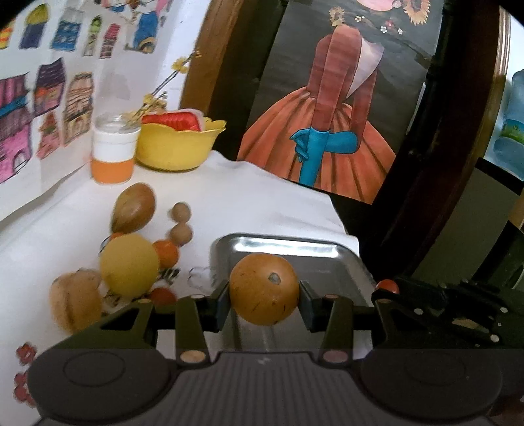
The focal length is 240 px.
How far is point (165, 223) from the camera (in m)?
0.314
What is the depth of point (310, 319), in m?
0.113
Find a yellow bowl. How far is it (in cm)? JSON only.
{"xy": [178, 146], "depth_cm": 39.7}
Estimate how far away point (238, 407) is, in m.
0.042
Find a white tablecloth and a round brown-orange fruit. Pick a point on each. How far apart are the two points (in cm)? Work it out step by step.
White tablecloth: pixel (262, 203), depth ≈ 45.6 cm
Round brown-orange fruit: pixel (264, 288), depth ≈ 13.1 cm
Gap in the image plane ≈ 7.9 cm
Depth gap = 45.6 - 13.1 = 32.5 cm
Total distance = sqrt(gap in the image plane^2 + depth gap^2) = sqrt(7.9^2 + 32.5^2) = 33.4 cm
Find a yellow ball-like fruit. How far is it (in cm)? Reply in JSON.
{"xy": [129, 265], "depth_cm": 17.6}
